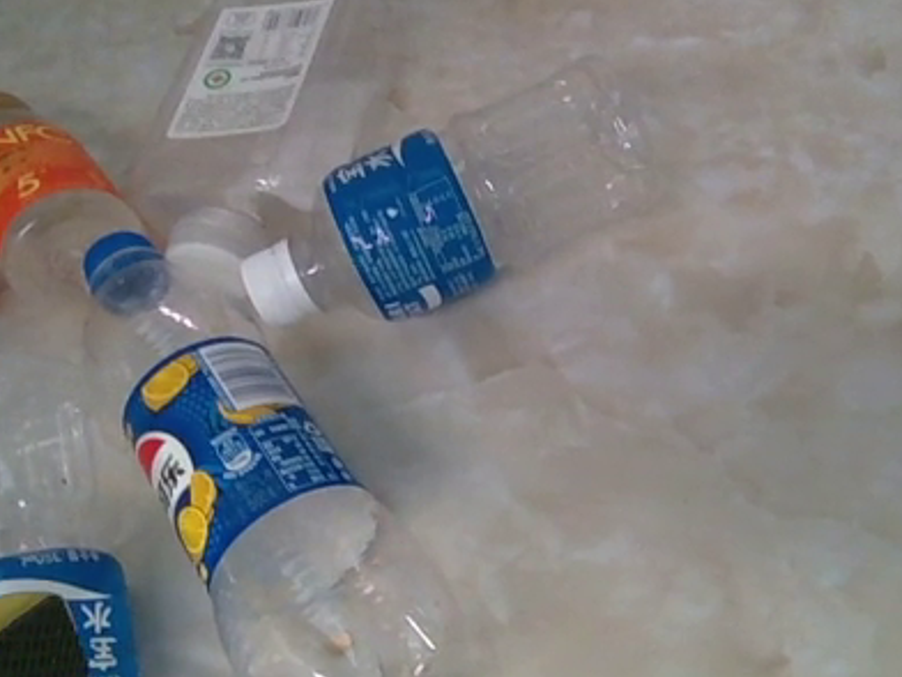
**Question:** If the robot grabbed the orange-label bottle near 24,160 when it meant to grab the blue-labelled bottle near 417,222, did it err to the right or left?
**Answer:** left

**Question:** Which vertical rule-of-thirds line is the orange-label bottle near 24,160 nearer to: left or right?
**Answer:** left

